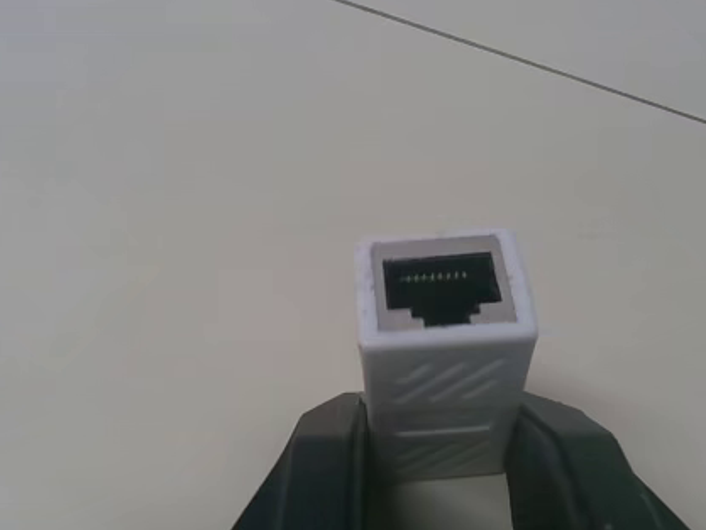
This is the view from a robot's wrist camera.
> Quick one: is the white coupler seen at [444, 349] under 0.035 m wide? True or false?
True
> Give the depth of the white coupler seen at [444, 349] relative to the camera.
Approx. 76 mm
